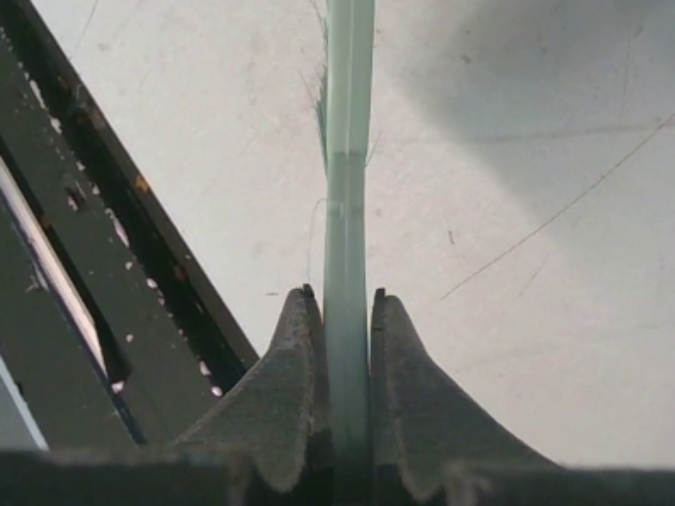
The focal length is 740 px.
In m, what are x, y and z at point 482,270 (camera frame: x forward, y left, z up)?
(0.309, -0.061, -0.007)

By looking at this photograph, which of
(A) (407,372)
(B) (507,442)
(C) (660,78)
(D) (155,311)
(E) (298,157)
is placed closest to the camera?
(B) (507,442)

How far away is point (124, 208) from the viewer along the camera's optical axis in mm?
407

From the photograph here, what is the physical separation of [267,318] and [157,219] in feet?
0.307

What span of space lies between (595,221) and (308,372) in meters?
0.217

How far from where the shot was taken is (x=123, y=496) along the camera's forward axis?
1.32 inches

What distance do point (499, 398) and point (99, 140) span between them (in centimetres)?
26.6

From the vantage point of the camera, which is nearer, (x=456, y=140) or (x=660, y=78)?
(x=660, y=78)

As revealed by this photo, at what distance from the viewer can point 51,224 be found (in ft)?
1.381

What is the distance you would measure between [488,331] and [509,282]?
2.3cm

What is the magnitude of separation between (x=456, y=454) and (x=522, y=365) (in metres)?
0.240

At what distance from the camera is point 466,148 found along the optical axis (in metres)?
0.309

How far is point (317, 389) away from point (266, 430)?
0.048 feet

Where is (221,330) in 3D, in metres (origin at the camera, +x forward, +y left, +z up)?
(0.379, 0.059, -0.039)

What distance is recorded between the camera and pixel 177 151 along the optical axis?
0.380 metres

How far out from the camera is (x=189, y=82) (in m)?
0.374

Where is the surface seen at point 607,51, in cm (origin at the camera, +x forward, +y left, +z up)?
(28.0, -10.6, 7.9)

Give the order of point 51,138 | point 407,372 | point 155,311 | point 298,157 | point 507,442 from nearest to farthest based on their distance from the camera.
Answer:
point 507,442 < point 407,372 < point 298,157 < point 155,311 < point 51,138

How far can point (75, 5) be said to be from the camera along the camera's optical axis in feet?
1.334

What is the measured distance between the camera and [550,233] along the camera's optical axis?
295 millimetres

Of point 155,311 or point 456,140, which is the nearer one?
point 456,140

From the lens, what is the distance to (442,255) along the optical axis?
12.48 inches

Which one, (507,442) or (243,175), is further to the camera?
(243,175)
